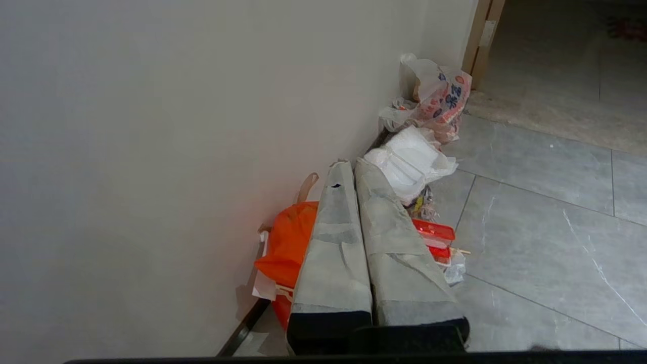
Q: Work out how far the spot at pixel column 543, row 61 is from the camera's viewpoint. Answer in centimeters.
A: 176.1 centimeters.
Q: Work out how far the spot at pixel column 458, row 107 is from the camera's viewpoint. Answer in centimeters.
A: 121.6 centimeters.
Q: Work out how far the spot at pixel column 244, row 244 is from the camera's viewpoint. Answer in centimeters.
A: 68.4 centimeters.
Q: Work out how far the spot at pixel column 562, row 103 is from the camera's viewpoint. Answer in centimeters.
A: 146.0 centimeters.
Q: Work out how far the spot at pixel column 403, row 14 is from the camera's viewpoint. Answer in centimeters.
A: 105.3 centimeters.
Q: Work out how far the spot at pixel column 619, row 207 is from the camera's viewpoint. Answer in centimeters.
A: 102.6 centimeters.
